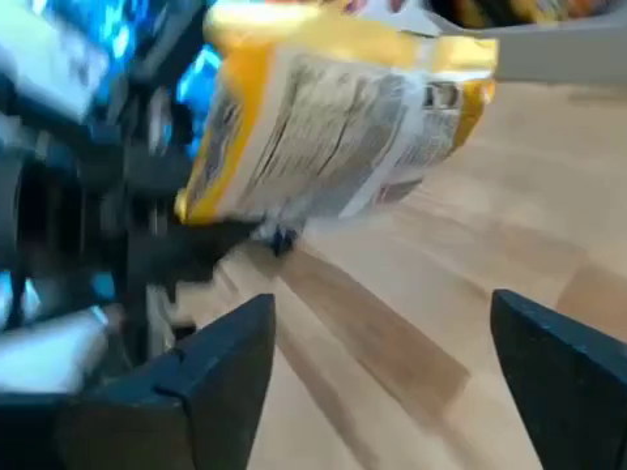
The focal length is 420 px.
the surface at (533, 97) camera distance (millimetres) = 289
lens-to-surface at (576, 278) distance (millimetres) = 212
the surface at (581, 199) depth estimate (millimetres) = 229
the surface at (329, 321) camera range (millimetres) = 340
